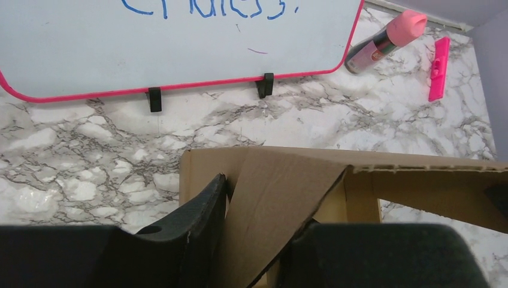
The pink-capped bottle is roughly 3.7 cm across.
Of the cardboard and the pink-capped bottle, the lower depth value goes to the cardboard.
